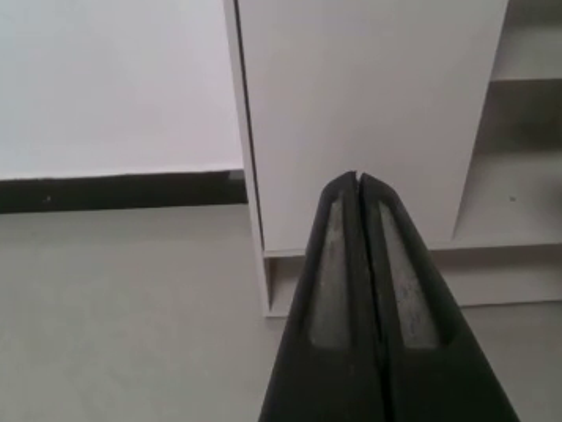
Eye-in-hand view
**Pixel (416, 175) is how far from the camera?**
About 490 mm.

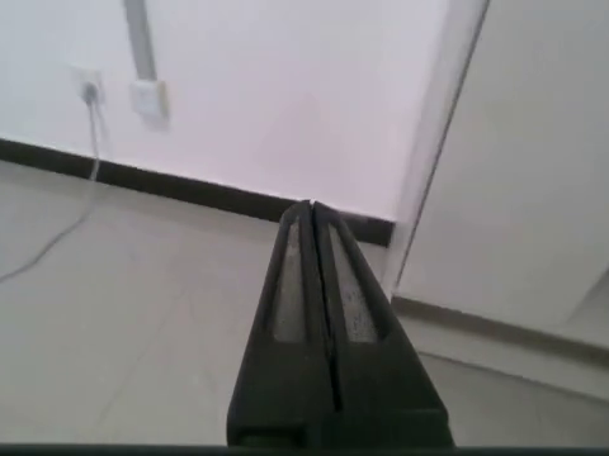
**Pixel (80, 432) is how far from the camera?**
About 514 mm.

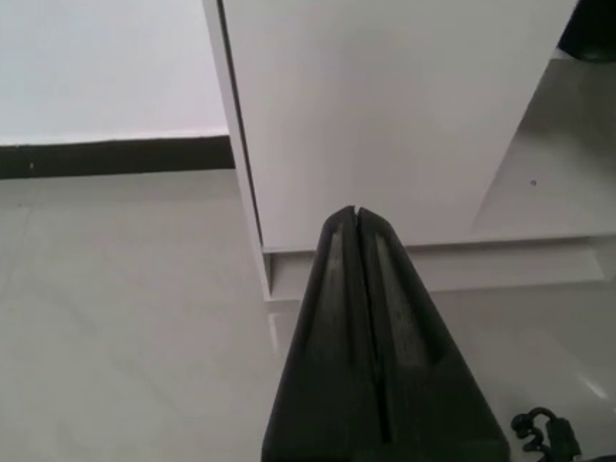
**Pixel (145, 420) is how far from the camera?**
About 469 mm.

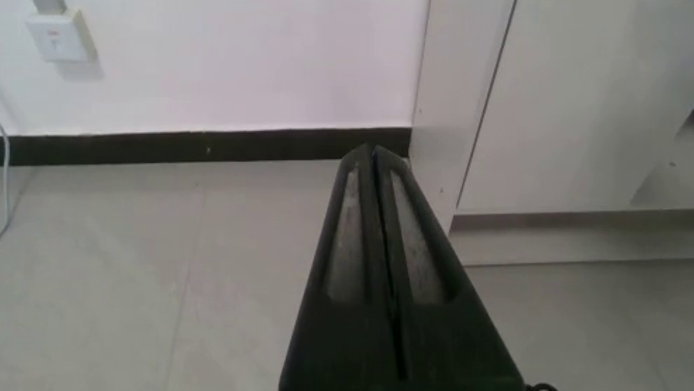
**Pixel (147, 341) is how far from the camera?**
About 527 mm.

